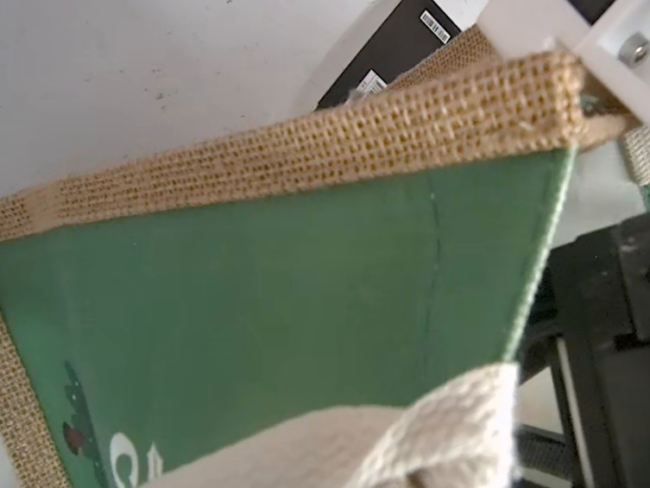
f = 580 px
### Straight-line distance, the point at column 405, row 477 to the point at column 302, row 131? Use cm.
5.7 centimetres

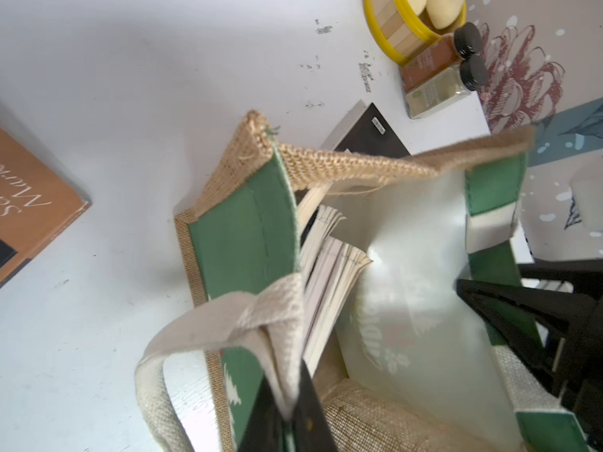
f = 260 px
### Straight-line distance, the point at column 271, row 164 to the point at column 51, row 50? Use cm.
31.3 centimetres

